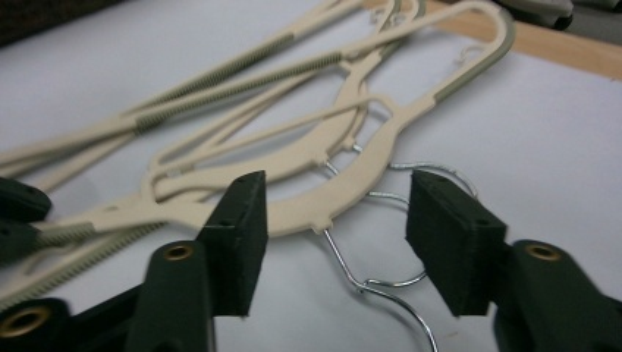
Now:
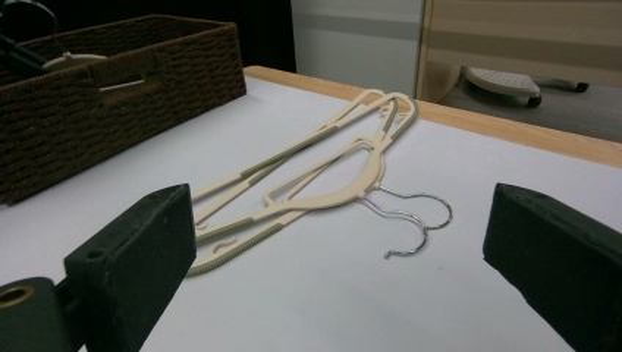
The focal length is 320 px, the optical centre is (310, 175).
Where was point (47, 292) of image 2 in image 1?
on the gripper
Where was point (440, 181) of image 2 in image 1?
[462, 141]
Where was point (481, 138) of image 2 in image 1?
[535, 66]
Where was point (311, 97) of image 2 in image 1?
out of view
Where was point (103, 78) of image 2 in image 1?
out of view
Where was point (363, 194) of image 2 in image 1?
[323, 161]
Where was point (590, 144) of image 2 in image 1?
out of view
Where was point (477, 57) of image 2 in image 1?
out of view
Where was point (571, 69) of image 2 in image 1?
out of view
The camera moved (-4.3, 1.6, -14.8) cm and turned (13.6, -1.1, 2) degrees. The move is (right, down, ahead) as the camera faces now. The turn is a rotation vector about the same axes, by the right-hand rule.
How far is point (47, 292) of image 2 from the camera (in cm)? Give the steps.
Match in image 1: it moves with the camera, so can't triangulate
Depth ≈ 5.3 cm
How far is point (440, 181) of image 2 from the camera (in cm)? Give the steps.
Match in image 1: (462, 141)
Lens distortion: small
Corrected for the turn = (462, 141) rotated by (-13.6, 1.1, -2) degrees = (470, 212)
Parallax in y = 212 − 181 = 31 px
Pixels from centre = 212 − 175 = 37 px
Depth = (focal length × move down − pixels from centre × move ahead) ÷ parallax = (320 × 1.6 − 37 × (-14.8)) ÷ 31 = (512 − (-547.6)) ÷ 31 = 1059.6 ÷ 31 = 34.2 cm
